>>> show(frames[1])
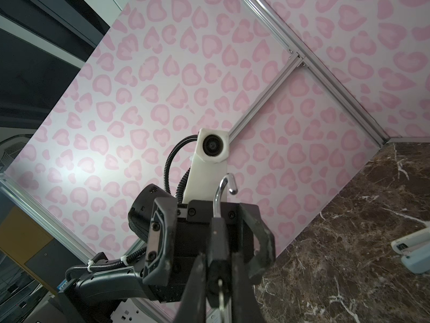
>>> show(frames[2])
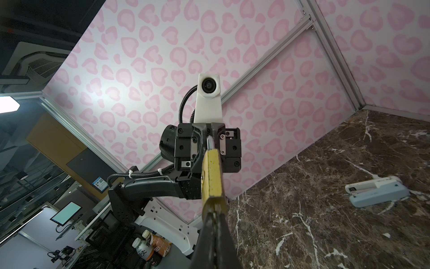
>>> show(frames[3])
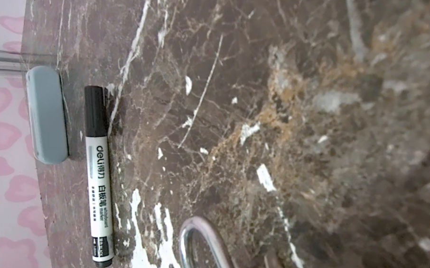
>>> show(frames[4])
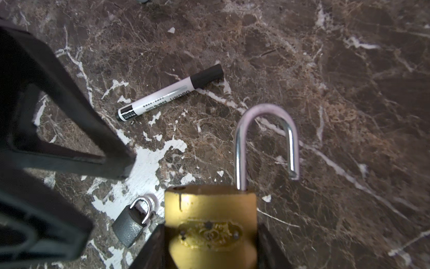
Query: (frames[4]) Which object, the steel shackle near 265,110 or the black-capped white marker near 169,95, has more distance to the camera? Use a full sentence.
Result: Between the steel shackle near 265,110 and the black-capped white marker near 169,95, the more distant from the lens is the black-capped white marker.
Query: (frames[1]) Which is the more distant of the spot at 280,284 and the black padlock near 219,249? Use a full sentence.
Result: Of the spot at 280,284 and the black padlock near 219,249, the one sitting further away is the spot at 280,284.
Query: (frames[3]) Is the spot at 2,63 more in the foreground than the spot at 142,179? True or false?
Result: false
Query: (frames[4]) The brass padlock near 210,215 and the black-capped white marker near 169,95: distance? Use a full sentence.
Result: In the real scene, the brass padlock near 210,215 and the black-capped white marker near 169,95 are separated by 6.1 in, point to point.
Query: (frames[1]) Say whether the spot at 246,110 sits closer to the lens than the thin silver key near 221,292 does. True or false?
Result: false
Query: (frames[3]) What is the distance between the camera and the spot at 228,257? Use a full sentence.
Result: The spot at 228,257 appears at a camera distance of 5.4 in.
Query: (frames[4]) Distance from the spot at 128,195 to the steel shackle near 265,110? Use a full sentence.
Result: The real-world distance between the steel shackle near 265,110 and the spot at 128,195 is approximately 7.6 in.
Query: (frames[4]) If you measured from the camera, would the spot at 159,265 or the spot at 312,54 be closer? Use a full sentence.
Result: Of the spot at 159,265 and the spot at 312,54, the camera is closer to the spot at 159,265.
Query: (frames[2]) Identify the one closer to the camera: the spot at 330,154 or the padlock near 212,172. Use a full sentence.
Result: Of the spot at 330,154 and the padlock near 212,172, the one in front from the camera's view is the padlock near 212,172.
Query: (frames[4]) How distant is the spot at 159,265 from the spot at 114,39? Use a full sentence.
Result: A string stretched from the spot at 114,39 to the spot at 159,265 would measure 11.3 in.
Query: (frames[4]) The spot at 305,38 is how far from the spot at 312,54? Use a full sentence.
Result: The distance of the spot at 312,54 from the spot at 305,38 is about 0.8 in.
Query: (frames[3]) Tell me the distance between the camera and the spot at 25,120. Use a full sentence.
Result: Measured from the camera, the spot at 25,120 is 30.2 in away.
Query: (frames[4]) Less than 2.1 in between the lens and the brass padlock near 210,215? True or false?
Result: false
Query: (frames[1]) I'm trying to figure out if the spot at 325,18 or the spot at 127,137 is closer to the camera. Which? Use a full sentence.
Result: In the depth comparison of the spot at 325,18 and the spot at 127,137, the closer one is the spot at 325,18.
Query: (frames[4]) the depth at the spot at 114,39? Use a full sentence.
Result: The depth at the spot at 114,39 is 10.0 in.
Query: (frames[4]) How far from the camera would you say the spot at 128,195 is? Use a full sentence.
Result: The spot at 128,195 appears at a camera distance of 8.2 in.
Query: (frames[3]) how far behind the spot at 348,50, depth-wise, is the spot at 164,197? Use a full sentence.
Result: Compared with the spot at 348,50, the spot at 164,197 is farther from the lens by 4.5 in.
